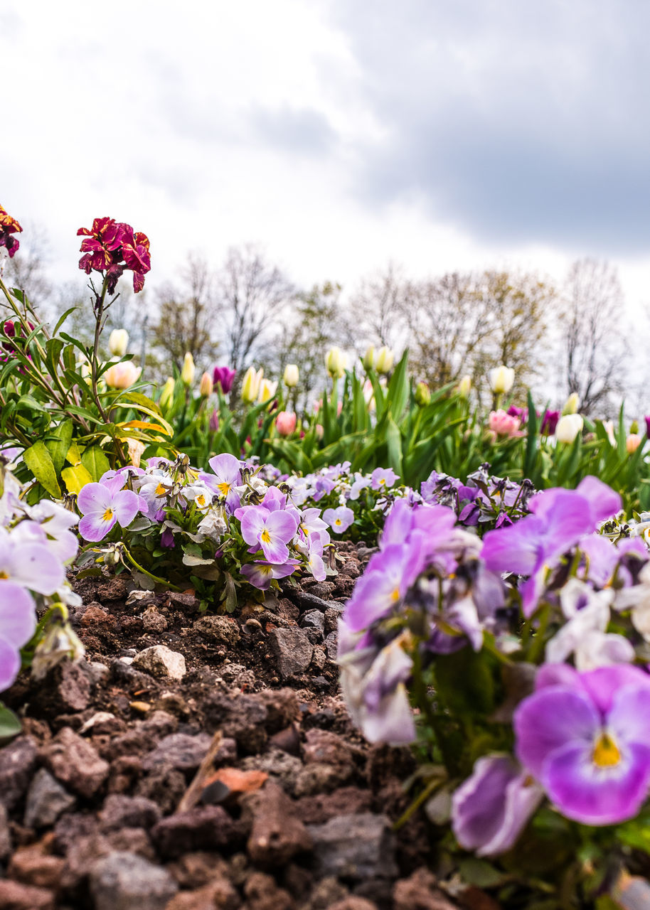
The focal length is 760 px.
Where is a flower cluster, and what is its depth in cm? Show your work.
Pixel: (114, 252)
Edges: (80, 228), (146, 272)
Size in the image = sqrt((146 - 80)**2 + (272 - 228)**2) = 79 px
Real size ~ 5.9 cm
Distance from the camera = focal length * real size / size in the image = 760 * 5.9 / 79 = 56.8 cm
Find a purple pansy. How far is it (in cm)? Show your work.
Pixel: (106, 507)
Edges: (80, 529), (131, 490)
Size in the image = sqrt((131 - 80)**2 + (529 - 490)**2) = 64 px
Real size ~ 3.9 cm
Distance from the camera = focal length * real size / size in the image = 760 * 3.9 / 64 = 46.3 cm
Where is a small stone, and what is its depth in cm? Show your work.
Pixel: (355, 847)
Edges: (313, 842), (394, 851)
Size in the image = sqrt((394 - 313)**2 + (851 - 842)**2) = 81 px
Real size ~ 2.9 cm
Distance from the camera = focal length * real size / size in the image = 760 * 2.9 / 81 = 27.2 cm
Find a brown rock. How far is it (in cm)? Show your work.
Pixel: (275, 827)
Edges: (267, 782), (281, 864)
Size in the image = sqrt((281 - 267)**2 + (864 - 782)**2) = 83 px
Real size ~ 3.0 cm
Distance from the camera = focal length * real size / size in the image = 760 * 3.0 / 83 = 27.5 cm
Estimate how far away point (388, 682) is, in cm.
25.2
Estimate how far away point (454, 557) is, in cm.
27.3
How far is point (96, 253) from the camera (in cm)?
56.0
